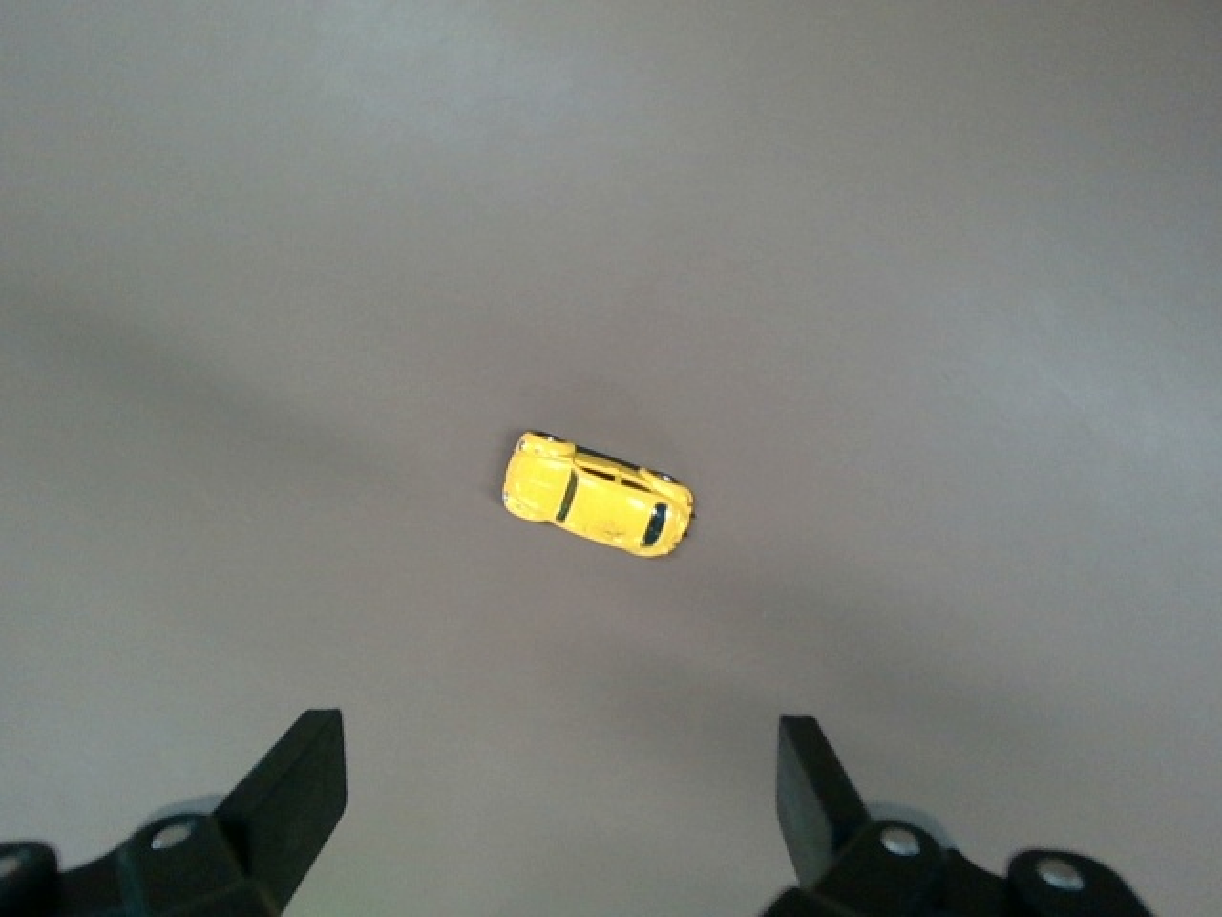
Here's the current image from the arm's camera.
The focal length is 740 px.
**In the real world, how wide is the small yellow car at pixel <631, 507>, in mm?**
46 millimetres

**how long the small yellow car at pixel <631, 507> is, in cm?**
10.3 centimetres

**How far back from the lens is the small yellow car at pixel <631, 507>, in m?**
0.392 metres

